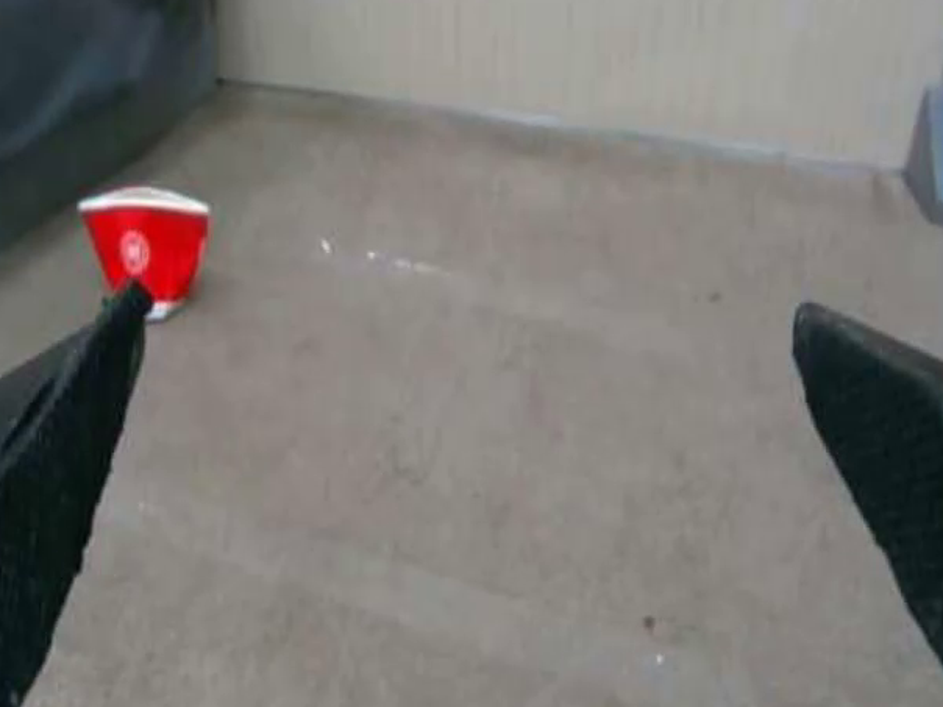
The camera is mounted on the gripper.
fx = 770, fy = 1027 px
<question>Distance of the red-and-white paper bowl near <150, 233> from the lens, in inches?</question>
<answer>34.3 in</answer>
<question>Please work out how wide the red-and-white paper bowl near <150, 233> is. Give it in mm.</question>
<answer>130 mm</answer>
